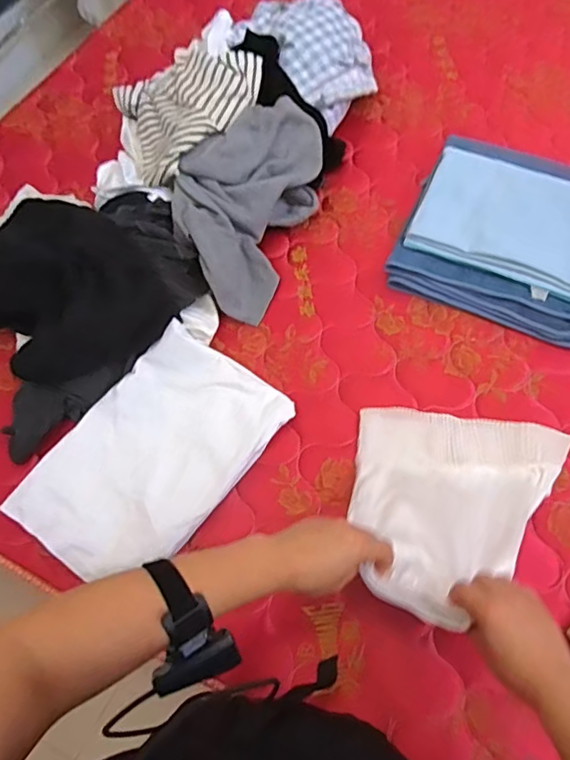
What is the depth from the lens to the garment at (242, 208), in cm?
87.0
